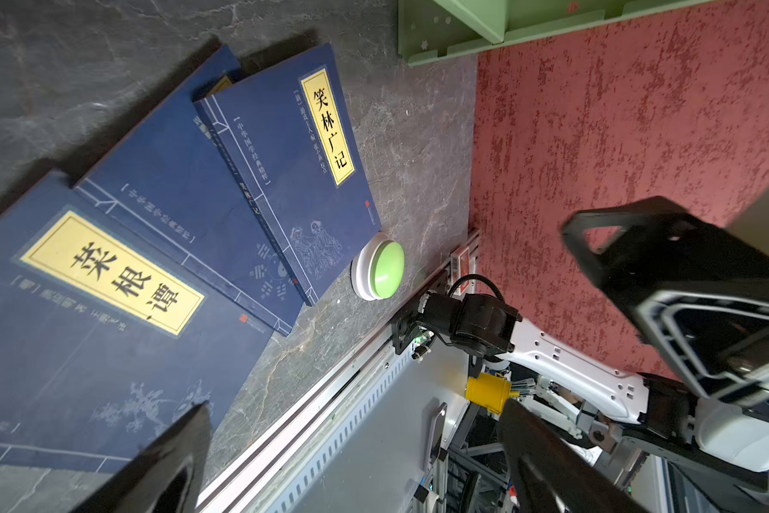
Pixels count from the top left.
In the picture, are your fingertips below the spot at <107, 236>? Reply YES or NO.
YES.
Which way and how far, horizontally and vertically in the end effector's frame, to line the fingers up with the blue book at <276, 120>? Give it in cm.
6.2 cm to the left, 7.0 cm up.
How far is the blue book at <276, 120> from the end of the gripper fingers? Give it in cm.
About 20.7 cm.
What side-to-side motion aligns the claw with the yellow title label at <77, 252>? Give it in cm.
14.9 cm to the left.
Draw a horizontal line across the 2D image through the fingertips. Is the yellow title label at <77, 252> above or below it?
Above.
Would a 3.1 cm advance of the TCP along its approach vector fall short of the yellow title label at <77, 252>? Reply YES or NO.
YES.
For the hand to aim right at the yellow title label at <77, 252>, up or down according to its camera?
Up.
